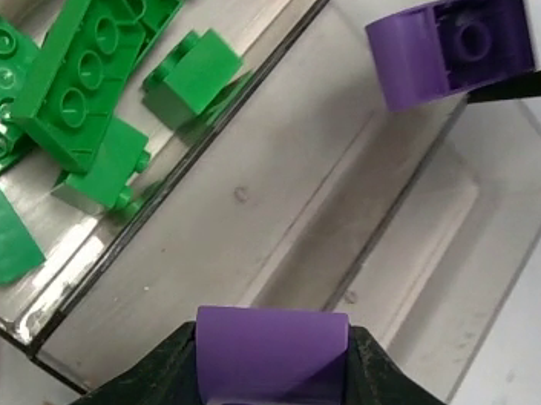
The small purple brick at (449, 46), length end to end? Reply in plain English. Somewhere around 2.3in.
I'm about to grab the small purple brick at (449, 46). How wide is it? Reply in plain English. Roughly 1.3in.
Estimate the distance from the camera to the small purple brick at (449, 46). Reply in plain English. The depth is 8.4in.
